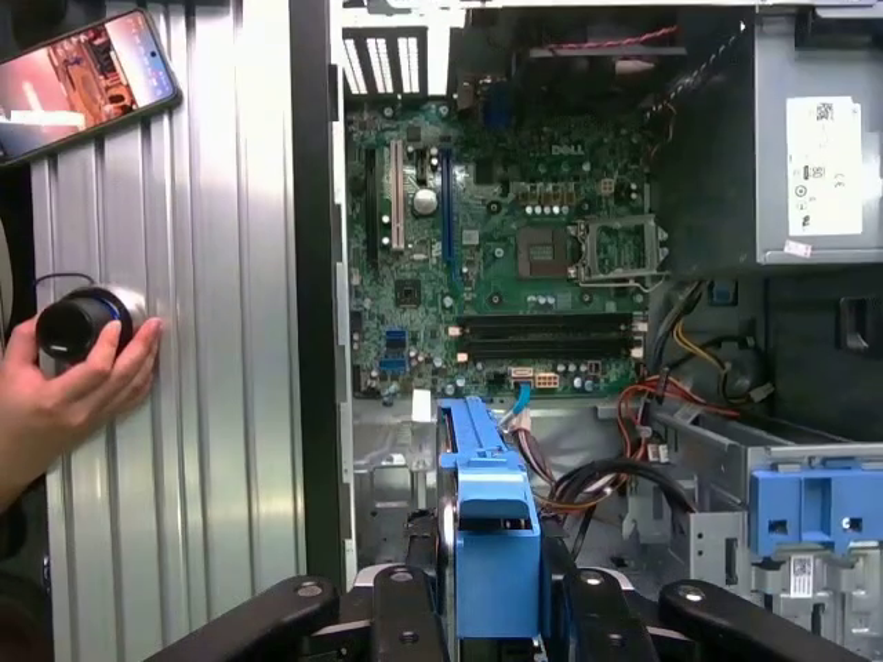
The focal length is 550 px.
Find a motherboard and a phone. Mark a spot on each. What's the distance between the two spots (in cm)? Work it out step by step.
Motherboard: at (507, 251), depth: about 44.7 cm
Phone: at (102, 76), depth: about 44.1 cm
Gap across the image: about 36.0 cm
Depth gap = 44.7 - 44.1 = 0.6 cm
Total distance = sqrt(gap across the image^2 + depth gap^2) = sqrt(36.0^2 + 0.6^2) = 36.0 cm
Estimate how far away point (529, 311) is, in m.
0.45
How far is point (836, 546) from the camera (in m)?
0.30
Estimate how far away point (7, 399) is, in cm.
40.0
